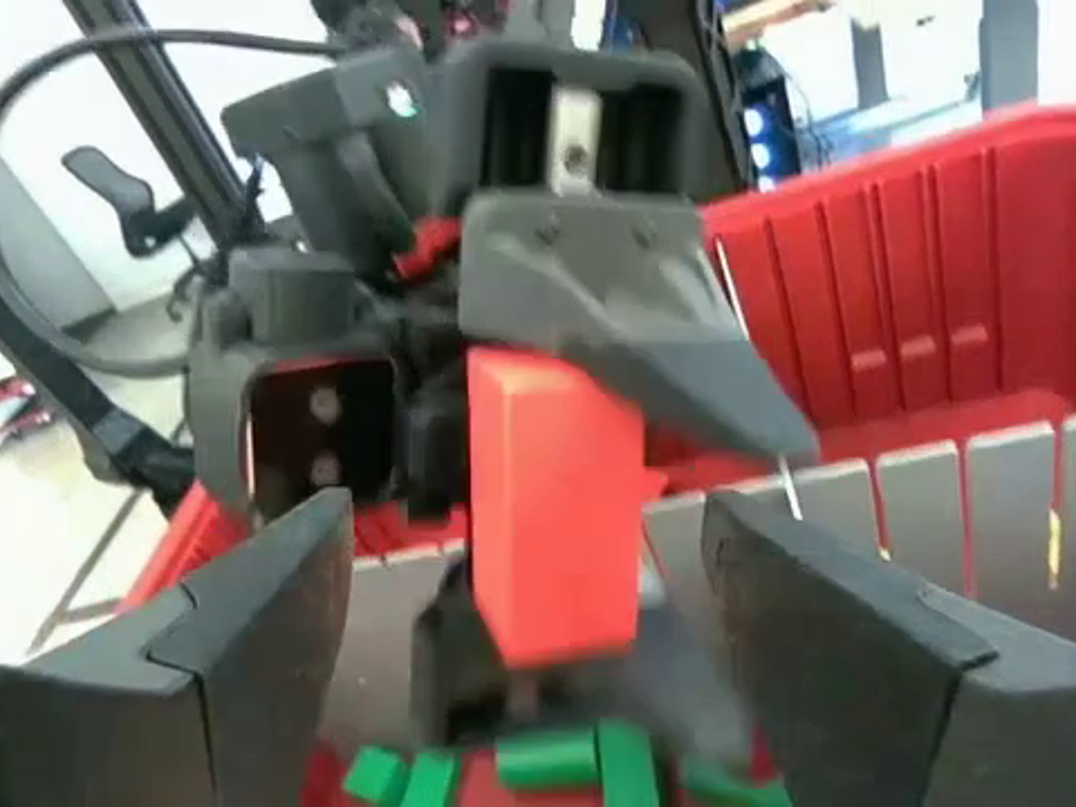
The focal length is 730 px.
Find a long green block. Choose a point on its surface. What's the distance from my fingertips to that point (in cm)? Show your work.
Where the fingertips would meet: at (546, 528), depth ≈ 10.9 cm
Long green block: at (548, 761), depth ≈ 39.3 cm
Ahead = object depth − fingertip depth = 39.3 − 10.9 = 28.4 cm
Right of the fingertips ≈ 2.9 cm
Down from the fingertips ≈ 17.6 cm
Straight-line distance = √(ahead² + right² + down²) = √(28.4² + 2.9² + 17.6²) = 33.5 cm
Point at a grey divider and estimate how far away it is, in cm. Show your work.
Location: (920, 489)
Edges: (886, 523), (959, 517)
Size in the image = √((959 − 886)² + (523 − 517)²) = 73 px
Actual size ≈ 2.7 cm
Distance = focal length × actual size / size in the image = 730 × 2.7 / 73 = 27.0 cm
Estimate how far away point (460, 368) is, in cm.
20.6
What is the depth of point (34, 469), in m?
3.451
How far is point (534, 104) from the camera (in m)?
0.173
